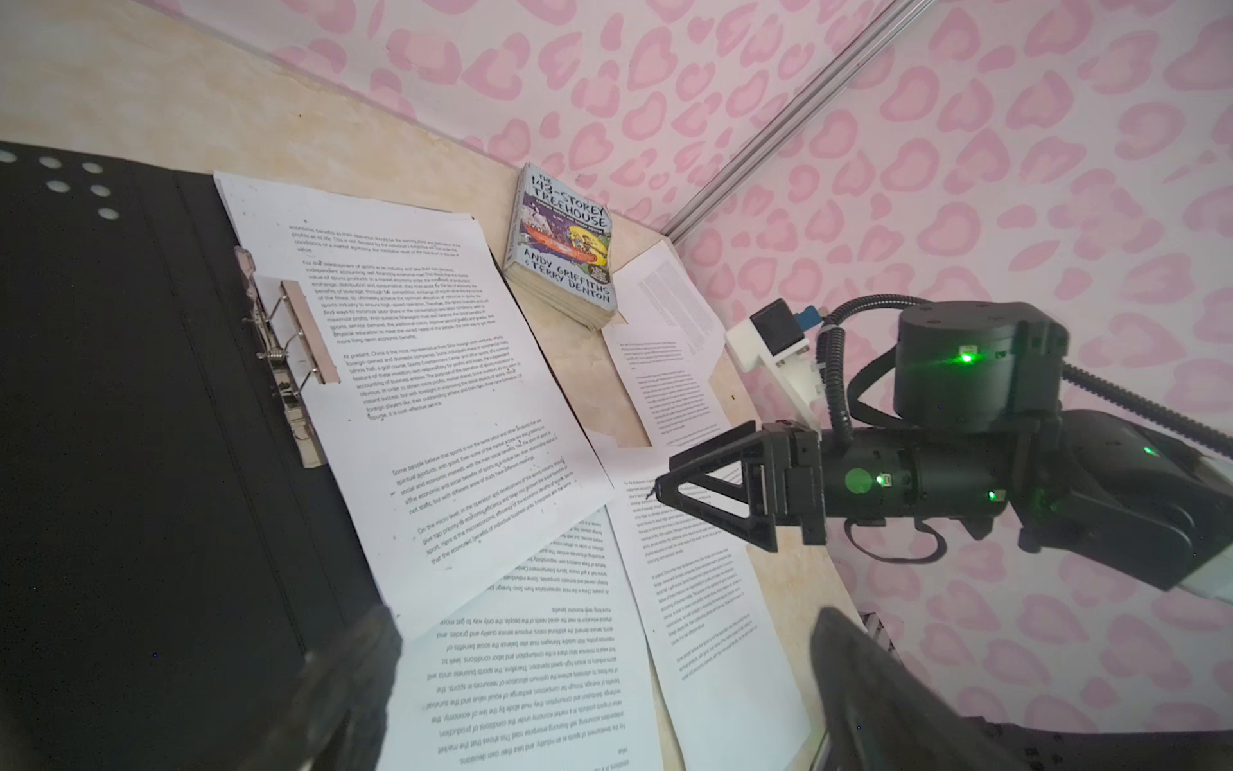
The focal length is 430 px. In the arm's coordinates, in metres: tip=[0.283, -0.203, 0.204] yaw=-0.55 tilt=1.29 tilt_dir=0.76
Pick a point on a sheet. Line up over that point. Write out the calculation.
Sheet: at (464, 464)
Going straight down, the gripper lands at: (324, 726)
Error right in the picture ≈ 0.038 m
Error up in the picture ≈ 0.146 m
Picture right, in the arm's axes = (cos(yaw), sin(yaw)) = (cos(-0.55), sin(-0.55)) = (0.853, -0.523)
Picture up, in the arm's axes = (-sin(yaw), cos(yaw)) = (0.523, 0.853)
Move = error right * picture right + error up * picture up = 0.038 * (0.853, -0.523) + 0.146 * (0.523, 0.853) = (0.109, 0.105) m
New position = tip + move = (0.283, -0.203) + (0.109, 0.105) = (0.392, -0.098) m
Length of the move = sqrt(0.109^2 + 0.105^2) = 0.151 m
Already lined up (within 0.02 m)? 0.151 >= 0.02, so no
